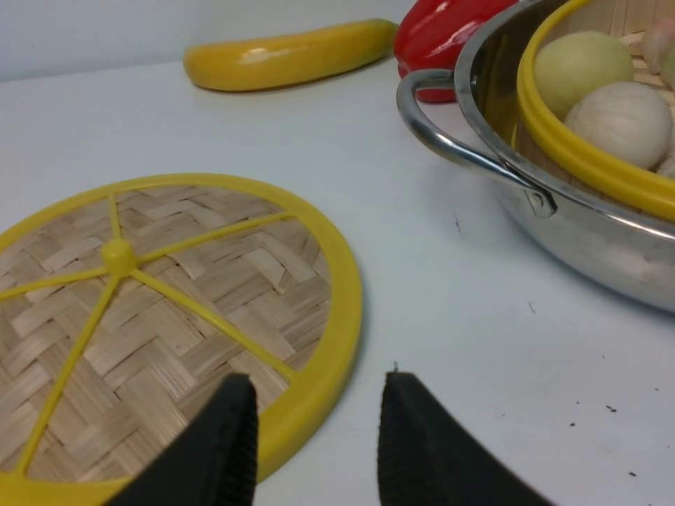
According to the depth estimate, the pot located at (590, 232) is 263 millimetres from the camera.
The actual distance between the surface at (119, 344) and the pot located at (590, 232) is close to 200 millimetres.
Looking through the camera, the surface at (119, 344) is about 264 millimetres away.
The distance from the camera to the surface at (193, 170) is 408 millimetres.
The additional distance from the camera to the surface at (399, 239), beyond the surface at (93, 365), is 90 millimetres.
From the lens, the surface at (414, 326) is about 301 millimetres away.
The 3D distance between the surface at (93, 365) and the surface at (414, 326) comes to 144 millimetres.
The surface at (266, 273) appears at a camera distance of 298 millimetres.
